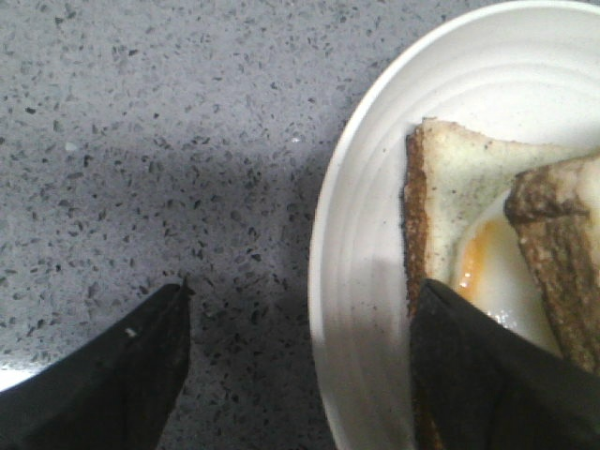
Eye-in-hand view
Which one is less deep in the scene, the point at (87, 376) or the point at (405, 329)? Use a full sentence. -> Measured from the camera, the closer of the point at (87, 376) and the point at (405, 329) is the point at (87, 376).
what is distance between the point at (405, 329) and the point at (117, 225)
Use a full sentence. -> The real-world distance between the point at (405, 329) and the point at (117, 225) is approximately 93 mm.
Compute the depth of the point at (207, 206) in camera coordinates. Use a full sentence. -> Relative to the camera, the point at (207, 206) sits at a depth of 140 mm.
